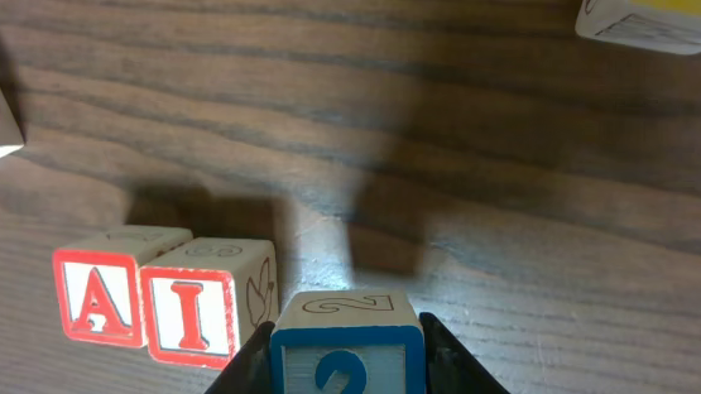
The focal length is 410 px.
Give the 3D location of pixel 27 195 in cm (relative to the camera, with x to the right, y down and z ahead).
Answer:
(-12.5, -0.1, 15.3)

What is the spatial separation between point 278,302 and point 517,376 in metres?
0.080

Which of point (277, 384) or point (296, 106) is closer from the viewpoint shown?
point (277, 384)

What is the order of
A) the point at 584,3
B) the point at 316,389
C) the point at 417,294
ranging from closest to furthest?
the point at 316,389 < the point at 584,3 < the point at 417,294

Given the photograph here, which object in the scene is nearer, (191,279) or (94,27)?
(191,279)

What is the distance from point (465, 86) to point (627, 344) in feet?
0.290

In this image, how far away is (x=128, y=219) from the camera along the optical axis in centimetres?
14.6

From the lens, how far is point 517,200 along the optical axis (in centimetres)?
11.9

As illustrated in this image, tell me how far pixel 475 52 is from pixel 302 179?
6.3 centimetres

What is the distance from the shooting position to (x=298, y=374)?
84 mm

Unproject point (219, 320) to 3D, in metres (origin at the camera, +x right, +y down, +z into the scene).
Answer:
(-0.036, 0.034, 0.111)

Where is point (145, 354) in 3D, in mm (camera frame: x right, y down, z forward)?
(-80, 61, 155)

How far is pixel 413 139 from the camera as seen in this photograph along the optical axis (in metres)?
0.122

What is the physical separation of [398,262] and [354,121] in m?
0.046

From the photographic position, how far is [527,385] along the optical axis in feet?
0.419

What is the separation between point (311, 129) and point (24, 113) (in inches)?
4.36

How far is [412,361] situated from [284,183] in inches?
2.79

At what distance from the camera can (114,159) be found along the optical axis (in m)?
0.143

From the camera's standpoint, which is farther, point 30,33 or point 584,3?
point 30,33

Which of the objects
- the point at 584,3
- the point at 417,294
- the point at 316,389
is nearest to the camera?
the point at 316,389

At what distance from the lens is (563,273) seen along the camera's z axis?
0.394 feet

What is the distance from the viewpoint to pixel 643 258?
11.5cm

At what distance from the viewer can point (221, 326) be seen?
11.1 centimetres
